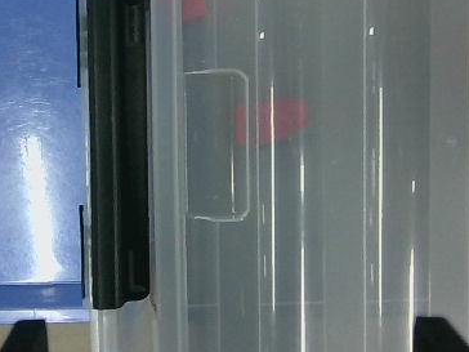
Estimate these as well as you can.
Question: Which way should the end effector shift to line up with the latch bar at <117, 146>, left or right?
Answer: Left for the latch bar at <117, 146>.

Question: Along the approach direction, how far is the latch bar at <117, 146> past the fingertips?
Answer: That'd be 17.4 cm.

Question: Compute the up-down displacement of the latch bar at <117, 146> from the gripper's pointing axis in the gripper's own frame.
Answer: Moving 1.9 cm up aligns it.

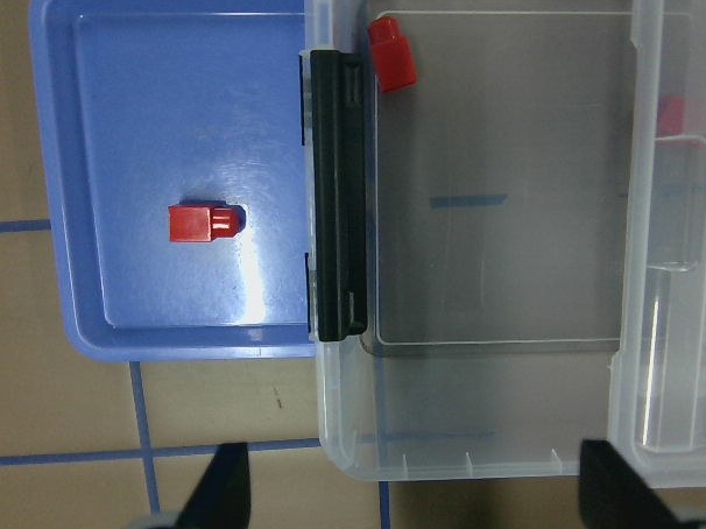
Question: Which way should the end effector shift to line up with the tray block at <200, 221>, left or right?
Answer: Left for the tray block at <200, 221>.

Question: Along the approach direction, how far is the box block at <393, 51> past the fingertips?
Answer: That'd be 31.0 cm.

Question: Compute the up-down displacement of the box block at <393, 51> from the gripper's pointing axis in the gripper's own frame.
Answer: Moving 19.4 cm up aligns it.

